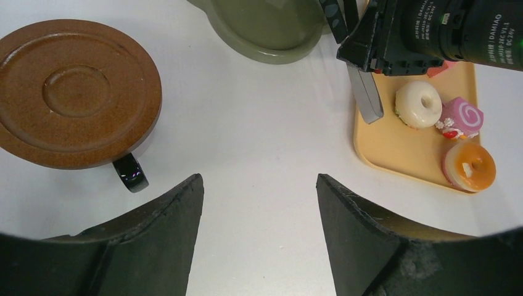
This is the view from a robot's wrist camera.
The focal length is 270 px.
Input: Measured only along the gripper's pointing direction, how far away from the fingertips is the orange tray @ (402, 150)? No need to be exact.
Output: Approx. 15 cm.
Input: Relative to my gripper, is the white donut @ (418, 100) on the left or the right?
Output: Should be right.
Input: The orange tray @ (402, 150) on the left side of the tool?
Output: no
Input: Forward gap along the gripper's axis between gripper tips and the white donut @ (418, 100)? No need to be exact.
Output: 20 cm from the fingertips.
